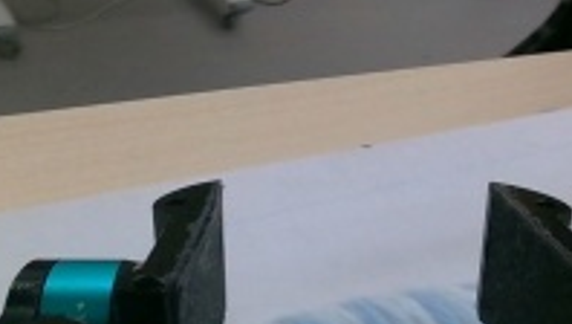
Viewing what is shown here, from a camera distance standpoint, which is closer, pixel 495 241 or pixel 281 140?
pixel 495 241

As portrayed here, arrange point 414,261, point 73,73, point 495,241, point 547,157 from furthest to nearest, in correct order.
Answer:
1. point 73,73
2. point 547,157
3. point 414,261
4. point 495,241

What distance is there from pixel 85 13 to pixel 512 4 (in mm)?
1406

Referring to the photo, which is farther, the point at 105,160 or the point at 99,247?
the point at 105,160

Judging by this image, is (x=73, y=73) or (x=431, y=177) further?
(x=73, y=73)

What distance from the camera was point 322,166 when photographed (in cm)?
26.1

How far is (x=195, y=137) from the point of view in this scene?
0.262 m

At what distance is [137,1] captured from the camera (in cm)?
164.7

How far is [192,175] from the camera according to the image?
241 mm

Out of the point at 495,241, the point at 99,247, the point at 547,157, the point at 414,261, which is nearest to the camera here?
the point at 495,241

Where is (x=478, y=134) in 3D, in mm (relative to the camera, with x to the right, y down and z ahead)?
(93, -13, 304)

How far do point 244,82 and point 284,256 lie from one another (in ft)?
4.169

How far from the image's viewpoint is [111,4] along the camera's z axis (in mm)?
1604

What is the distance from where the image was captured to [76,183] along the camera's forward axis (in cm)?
22.8

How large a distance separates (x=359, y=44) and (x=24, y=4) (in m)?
0.847

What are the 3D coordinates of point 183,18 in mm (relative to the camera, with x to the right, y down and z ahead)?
(-261, -362, 1631)

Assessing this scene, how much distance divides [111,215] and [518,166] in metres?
0.185

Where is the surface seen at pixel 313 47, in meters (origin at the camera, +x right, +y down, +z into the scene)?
(0.072, -0.294, 1.657)

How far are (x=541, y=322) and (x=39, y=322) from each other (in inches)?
2.57

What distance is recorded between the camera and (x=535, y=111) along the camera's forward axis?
1.113 ft

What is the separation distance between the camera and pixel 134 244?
20.9 centimetres

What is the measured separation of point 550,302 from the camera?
8.3 centimetres

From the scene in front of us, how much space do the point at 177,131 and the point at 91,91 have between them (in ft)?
3.730
